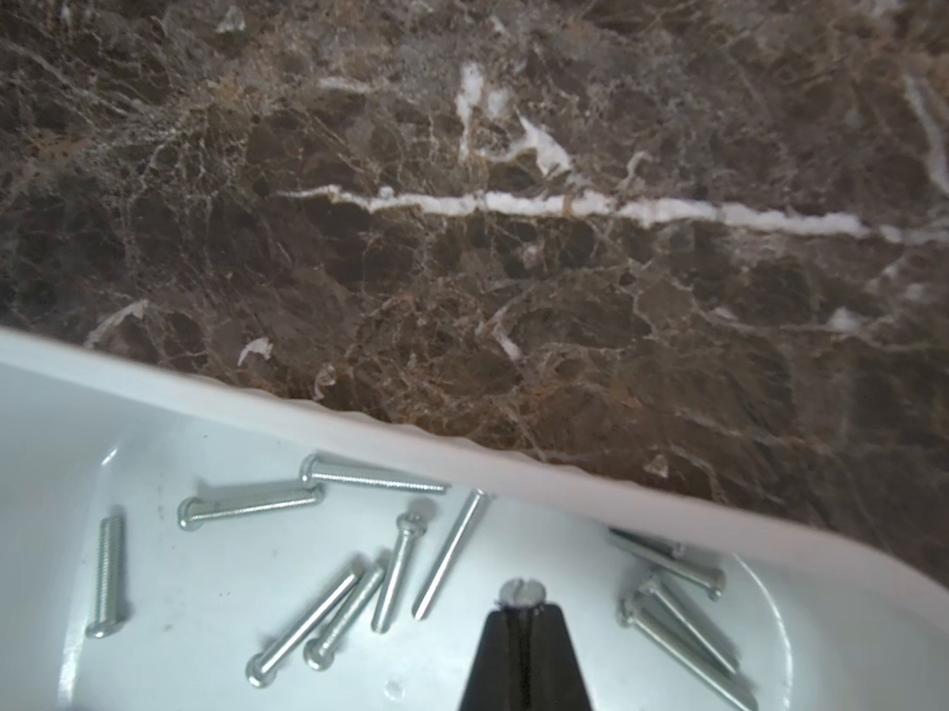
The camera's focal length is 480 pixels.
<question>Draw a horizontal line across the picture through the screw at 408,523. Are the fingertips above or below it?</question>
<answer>below</answer>
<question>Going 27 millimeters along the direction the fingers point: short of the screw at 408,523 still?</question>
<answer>yes</answer>
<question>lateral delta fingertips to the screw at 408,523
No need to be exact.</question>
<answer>left: 31 millimeters</answer>
